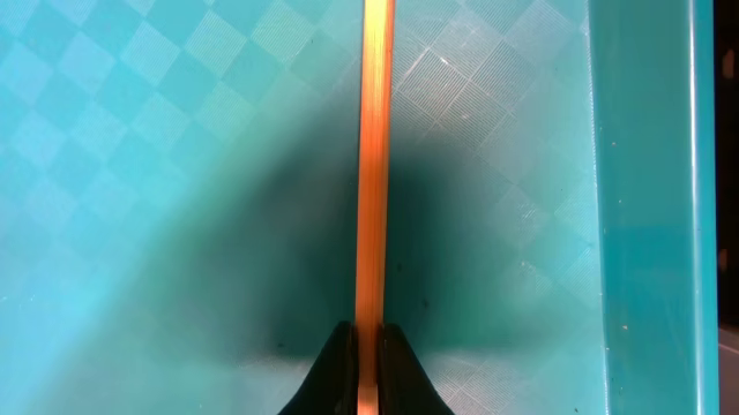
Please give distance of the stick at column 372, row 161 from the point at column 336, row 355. 4.6 cm
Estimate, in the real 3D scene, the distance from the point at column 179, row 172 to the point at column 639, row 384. 12.9 cm
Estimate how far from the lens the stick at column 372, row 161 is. 9.4 cm
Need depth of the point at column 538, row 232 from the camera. 9.4 cm
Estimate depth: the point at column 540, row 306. 9.6 cm
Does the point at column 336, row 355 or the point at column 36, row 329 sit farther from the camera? The point at column 36, row 329
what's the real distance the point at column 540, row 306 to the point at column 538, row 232 1.9 cm
